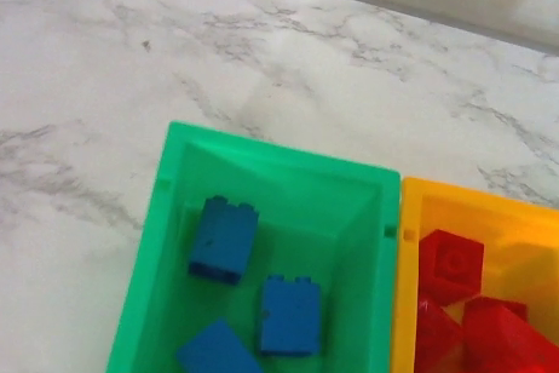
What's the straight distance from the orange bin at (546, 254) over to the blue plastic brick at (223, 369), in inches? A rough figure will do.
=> around 8in
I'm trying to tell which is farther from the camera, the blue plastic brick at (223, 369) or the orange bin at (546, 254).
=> the orange bin
